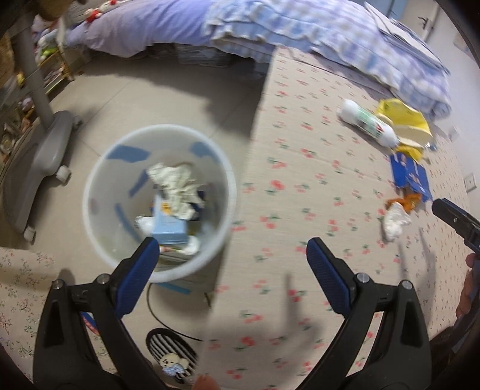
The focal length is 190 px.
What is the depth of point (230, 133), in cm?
59.9
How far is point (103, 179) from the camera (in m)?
0.197
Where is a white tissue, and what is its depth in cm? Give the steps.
Position in the image: (175, 180)
Edges: (166, 166), (194, 213)
Apparent size = sqrt((194 - 166)^2 + (213 - 166)^2) = 55 px
Physical size: about 7.9 cm
Depth = focal length * physical size / apparent size = 190 * 7.9 / 55 = 27.3 cm
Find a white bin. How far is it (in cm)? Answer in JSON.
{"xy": [119, 193], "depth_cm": 24.4}
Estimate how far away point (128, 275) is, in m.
0.068
